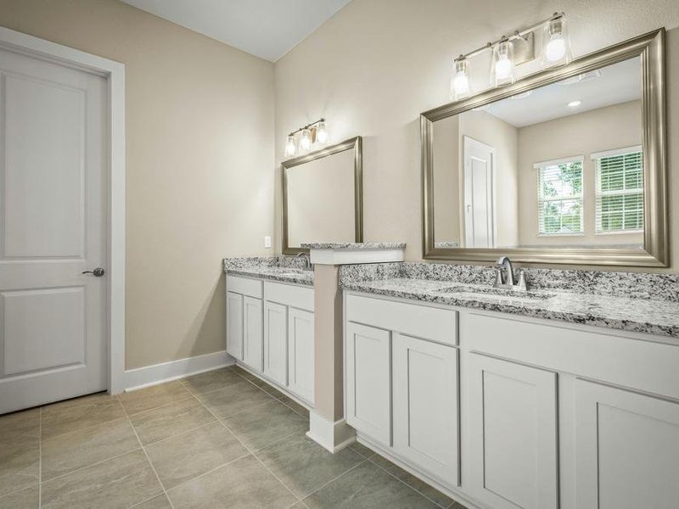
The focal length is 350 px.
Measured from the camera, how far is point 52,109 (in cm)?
241

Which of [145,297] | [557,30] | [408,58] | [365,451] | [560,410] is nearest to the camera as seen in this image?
[560,410]

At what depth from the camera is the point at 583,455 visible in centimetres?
105

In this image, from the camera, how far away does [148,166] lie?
274 centimetres

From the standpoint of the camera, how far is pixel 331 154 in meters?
2.79

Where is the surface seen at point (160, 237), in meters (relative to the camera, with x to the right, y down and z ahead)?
(-1.42, -0.14, 2.81)

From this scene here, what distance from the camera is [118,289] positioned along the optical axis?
260 centimetres

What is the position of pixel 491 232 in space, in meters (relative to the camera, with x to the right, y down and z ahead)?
(0.80, -0.11, 1.85)

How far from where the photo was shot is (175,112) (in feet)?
9.45

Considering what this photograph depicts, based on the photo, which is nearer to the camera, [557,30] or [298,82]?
[557,30]

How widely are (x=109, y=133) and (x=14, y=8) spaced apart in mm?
846

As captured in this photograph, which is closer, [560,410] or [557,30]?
[560,410]

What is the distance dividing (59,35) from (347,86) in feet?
6.51

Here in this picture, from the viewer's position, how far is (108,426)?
2.12 meters

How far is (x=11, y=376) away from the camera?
7.51ft

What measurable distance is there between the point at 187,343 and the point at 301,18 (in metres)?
2.79

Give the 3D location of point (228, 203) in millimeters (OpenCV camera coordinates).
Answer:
(-996, -462, 3171)

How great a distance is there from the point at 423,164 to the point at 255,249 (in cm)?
187

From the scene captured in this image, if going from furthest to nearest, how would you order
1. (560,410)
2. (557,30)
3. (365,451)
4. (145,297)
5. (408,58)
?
(145,297) → (408,58) → (365,451) → (557,30) → (560,410)

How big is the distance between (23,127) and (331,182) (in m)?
2.08

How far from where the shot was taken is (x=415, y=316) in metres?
1.52

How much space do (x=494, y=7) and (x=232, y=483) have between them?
2641mm

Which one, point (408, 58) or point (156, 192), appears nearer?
point (408, 58)
